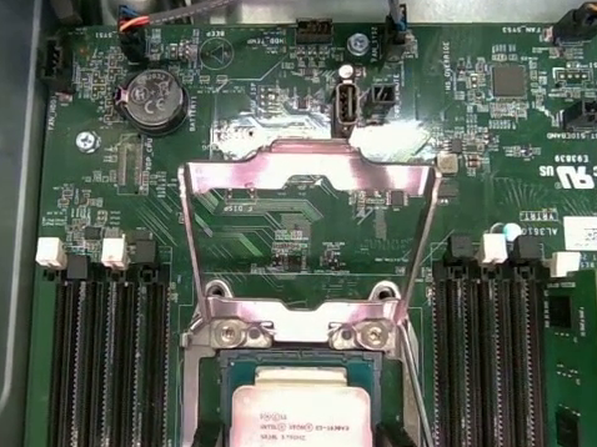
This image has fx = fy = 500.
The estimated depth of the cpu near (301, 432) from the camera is 149 mm.
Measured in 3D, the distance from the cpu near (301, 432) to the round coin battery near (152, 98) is 120 mm.
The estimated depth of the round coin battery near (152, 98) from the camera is 167 mm.
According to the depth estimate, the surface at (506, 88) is 175 mm from the camera.
